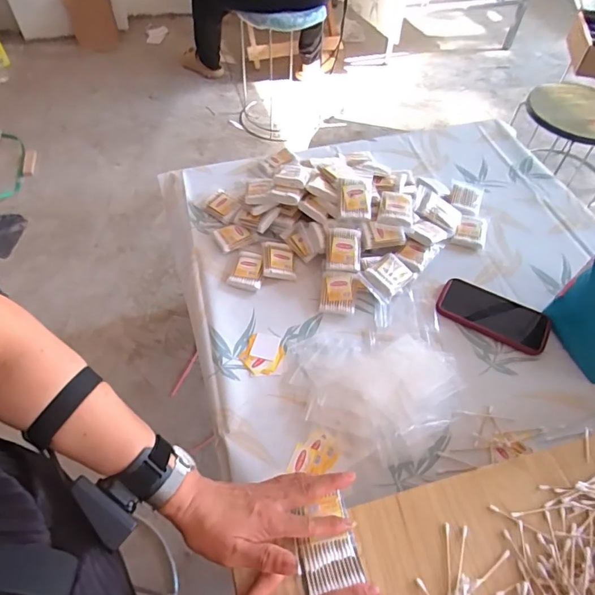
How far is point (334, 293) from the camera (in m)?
0.702
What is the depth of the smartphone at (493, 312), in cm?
71.0
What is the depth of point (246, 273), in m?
0.734
